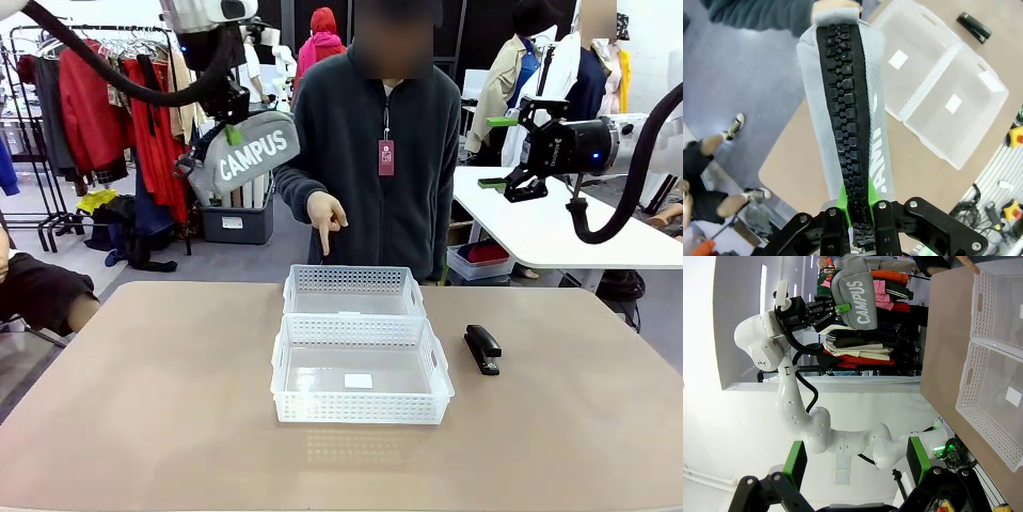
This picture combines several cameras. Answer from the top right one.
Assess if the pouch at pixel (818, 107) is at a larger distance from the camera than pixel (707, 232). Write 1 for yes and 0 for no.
0

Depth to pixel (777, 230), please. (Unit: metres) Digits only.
1.423

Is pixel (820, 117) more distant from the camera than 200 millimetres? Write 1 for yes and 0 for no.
0

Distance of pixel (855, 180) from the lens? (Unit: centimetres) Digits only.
11.1

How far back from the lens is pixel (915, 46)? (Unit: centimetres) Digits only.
50.6

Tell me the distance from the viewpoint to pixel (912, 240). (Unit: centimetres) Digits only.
57.6

